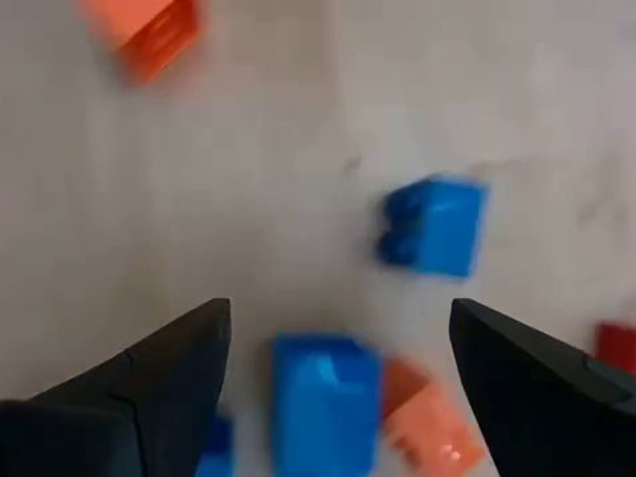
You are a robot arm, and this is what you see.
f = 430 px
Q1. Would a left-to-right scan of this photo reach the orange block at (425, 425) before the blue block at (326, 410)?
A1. No

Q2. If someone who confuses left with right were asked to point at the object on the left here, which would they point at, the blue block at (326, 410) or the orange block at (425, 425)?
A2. The orange block

